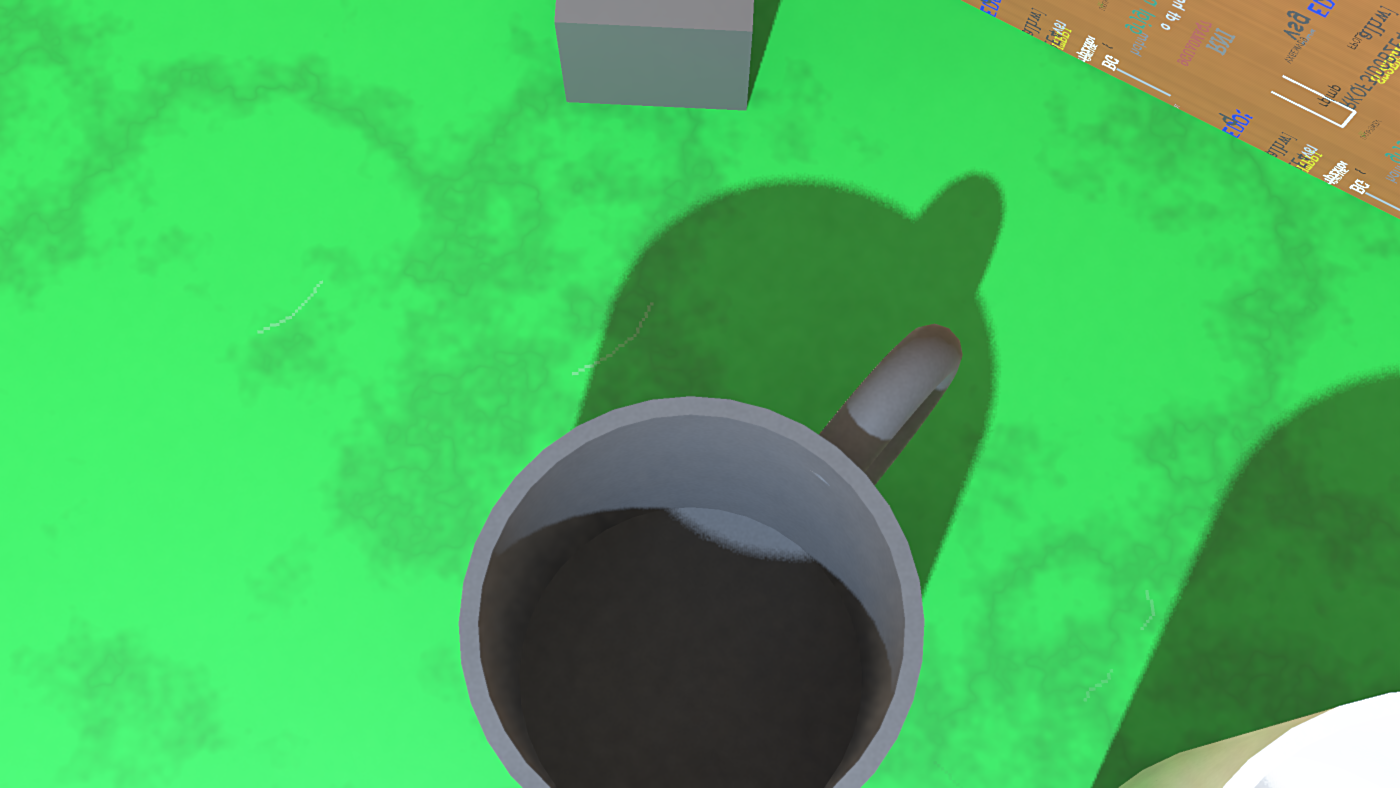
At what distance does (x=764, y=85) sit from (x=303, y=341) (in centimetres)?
11.0

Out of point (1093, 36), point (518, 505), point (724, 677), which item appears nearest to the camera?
point (518, 505)

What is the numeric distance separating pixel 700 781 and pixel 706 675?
0.020 metres

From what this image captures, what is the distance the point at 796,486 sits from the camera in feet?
1.078

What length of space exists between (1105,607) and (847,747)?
59mm

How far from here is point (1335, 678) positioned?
0.371 meters

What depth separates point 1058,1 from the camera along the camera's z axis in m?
0.386

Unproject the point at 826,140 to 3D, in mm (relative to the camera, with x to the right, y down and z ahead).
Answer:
(27, -53, 399)

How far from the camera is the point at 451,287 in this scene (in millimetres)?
390

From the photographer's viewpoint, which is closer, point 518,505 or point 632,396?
point 518,505

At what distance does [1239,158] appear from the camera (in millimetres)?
398

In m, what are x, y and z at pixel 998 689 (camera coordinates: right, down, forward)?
(0.058, 0.057, 0.370)

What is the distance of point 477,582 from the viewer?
29.5 cm

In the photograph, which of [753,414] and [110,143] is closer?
[753,414]

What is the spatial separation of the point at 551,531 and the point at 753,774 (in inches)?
2.54

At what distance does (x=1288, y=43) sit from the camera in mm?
357

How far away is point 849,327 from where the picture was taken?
38.8 centimetres

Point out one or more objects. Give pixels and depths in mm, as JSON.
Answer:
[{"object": "mug", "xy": [705, 593], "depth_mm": 370}]
